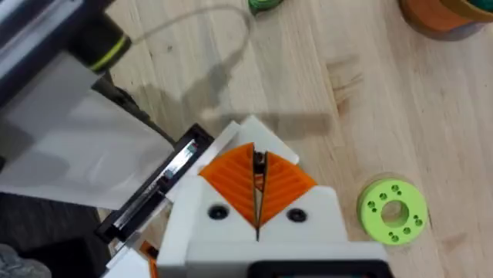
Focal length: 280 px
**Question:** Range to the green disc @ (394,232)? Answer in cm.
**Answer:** Looks like 37.8 cm.

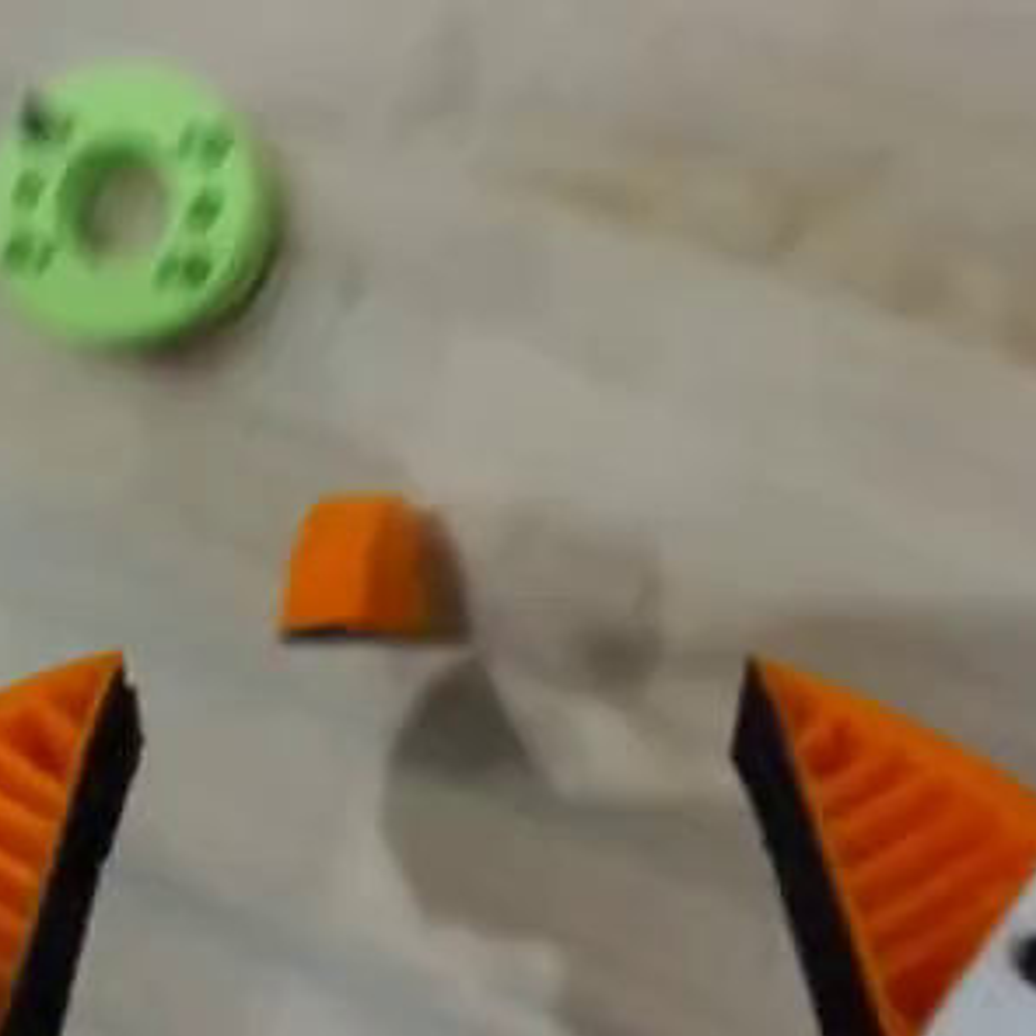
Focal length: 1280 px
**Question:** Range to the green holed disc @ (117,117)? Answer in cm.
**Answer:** Looks like 39.0 cm.

